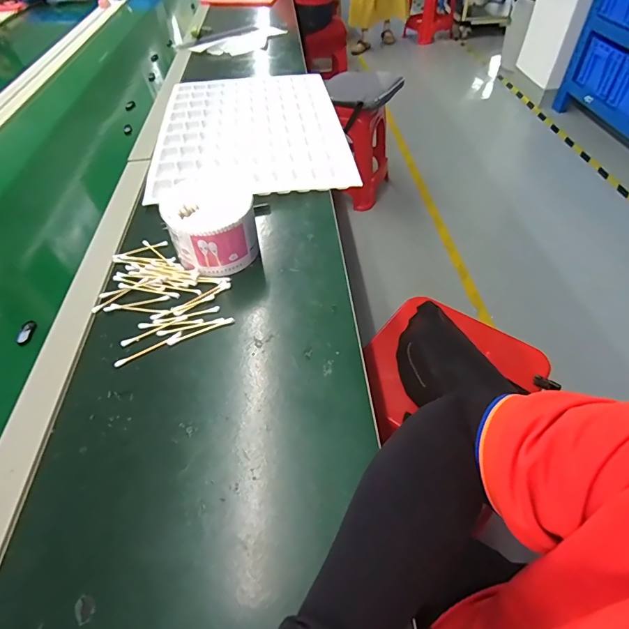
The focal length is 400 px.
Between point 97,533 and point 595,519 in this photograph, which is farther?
point 97,533

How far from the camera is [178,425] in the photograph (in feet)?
1.210

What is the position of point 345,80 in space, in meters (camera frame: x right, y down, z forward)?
(0.122, -0.919, 1.565)

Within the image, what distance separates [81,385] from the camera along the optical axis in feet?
1.313

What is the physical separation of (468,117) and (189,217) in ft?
7.872

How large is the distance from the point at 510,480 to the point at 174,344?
33.2 cm

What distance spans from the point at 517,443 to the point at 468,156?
2.176 metres

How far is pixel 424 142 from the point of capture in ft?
7.212

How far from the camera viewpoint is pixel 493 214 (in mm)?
1880

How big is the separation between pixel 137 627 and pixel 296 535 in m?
0.120

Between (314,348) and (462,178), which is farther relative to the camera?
(462,178)

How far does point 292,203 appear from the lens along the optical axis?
60.4cm

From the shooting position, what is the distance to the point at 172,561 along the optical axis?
29.5 centimetres

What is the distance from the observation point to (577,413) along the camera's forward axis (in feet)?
0.816

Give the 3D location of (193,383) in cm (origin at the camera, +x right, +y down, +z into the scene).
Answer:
(-12.1, 6.9, 39.8)

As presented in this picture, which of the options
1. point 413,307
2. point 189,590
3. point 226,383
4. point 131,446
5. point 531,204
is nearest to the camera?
point 189,590

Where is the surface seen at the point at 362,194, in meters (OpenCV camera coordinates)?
(0.229, -0.565, 1.883)

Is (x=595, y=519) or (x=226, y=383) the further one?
(x=226, y=383)

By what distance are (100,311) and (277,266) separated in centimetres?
21.4

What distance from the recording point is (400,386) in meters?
0.705

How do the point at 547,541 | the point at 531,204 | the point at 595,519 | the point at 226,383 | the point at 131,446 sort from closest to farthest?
the point at 595,519, the point at 547,541, the point at 131,446, the point at 226,383, the point at 531,204

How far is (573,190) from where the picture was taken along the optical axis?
191.8 centimetres

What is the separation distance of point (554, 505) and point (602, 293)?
5.211ft
